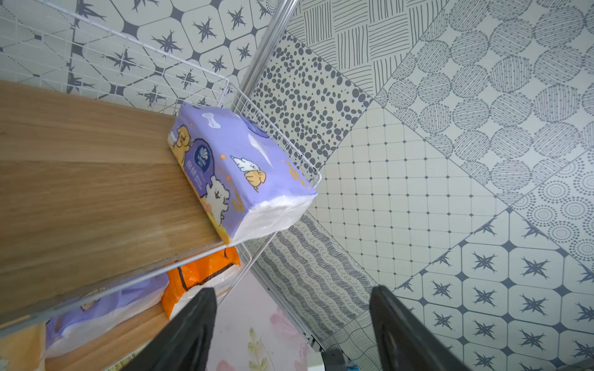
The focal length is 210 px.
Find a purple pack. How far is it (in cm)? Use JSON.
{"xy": [254, 192], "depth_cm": 15.9}
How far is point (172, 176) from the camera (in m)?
0.197
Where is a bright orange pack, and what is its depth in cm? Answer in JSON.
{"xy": [195, 273], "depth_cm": 24.8}
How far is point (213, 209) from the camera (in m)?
0.174
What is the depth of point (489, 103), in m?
0.415
